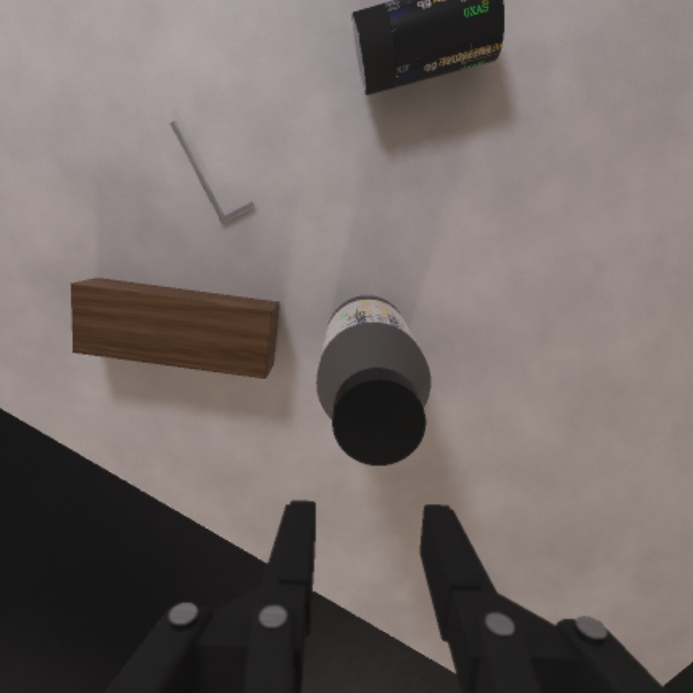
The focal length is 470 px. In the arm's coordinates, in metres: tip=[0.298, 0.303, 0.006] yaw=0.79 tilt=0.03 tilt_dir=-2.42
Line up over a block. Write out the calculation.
Block: pixel (174, 326)
Where the gripper would land: (364, 454)
Offset right in the picture ≈ -0.097 m
Offset up in the picture ≈ 0.019 m
Picture right, in the arm's axes = (cos(yaw), sin(yaw)) = (cos(0.79), sin(0.79)) = (0.704, 0.710)
Picture up, in the arm's axes = (-sin(yaw), cos(yaw)) = (-0.710, 0.704)
Move = offset right × picture right + offset up × picture up = -0.097 × (0.704, 0.710) + 0.019 × (-0.710, 0.704) = (-0.082, -0.055) m
New position = tip + move = (0.298, 0.303) + (-0.082, -0.055) = (0.216, 0.248) m
Length of the move = √((-0.082)² + (-0.055)²) = 0.099 m
Lined up to begin with (within 0.02 m)? 0.099 ≥ 0.02, so no
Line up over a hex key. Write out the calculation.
Hex key: pixel (203, 181)
Where the gripper would land: (364, 454)
Offset right in the picture ≈ -0.086 m
Offset up in the picture ≈ 0.092 m
Picture right, in the arm's axes = (cos(yaw), sin(yaw)) = (cos(0.79), sin(0.79)) = (0.704, 0.710)
Picture up, in the arm's axes = (-sin(yaw), cos(yaw)) = (-0.710, 0.704)
Move = offset right × picture right + offset up × picture up = -0.086 × (0.704, 0.710) + 0.092 × (-0.710, 0.704) = (-0.126, 0.004) m
New position = tip + move = (0.298, 0.303) + (-0.126, 0.004) = (0.172, 0.307) m
Length of the move = √((-0.126)² + 0.004²) = 0.126 m
Lined up to begin with (within 0.02 m)? 0.126 ≥ 0.02, so no
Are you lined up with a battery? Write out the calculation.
Battery: pixel (429, 34)
Where the gripper would land: (364, 454)
Offset right in the picture ≈ 0.023 m
Offset up in the picture ≈ 0.150 m
Picture right, in the arm's axes = (cos(yaw), sin(yaw)) = (cos(0.79), sin(0.79)) = (0.704, 0.710)
Picture up, in the arm's axes = (-sin(yaw), cos(yaw)) = (-0.710, 0.704)
Move = offset right × picture right + offset up × picture up = 0.023 × (0.704, 0.710) + 0.150 × (-0.710, 0.704) = (-0.090, 0.122) m
New position = tip + move = (0.298, 0.303) + (-0.090, 0.122) = (0.208, 0.425) m
Length of the move = √((-0.090)² + 0.122²) = 0.152 m
Lined up (within 0.02 m)? 0.152 ≥ 0.02, so no
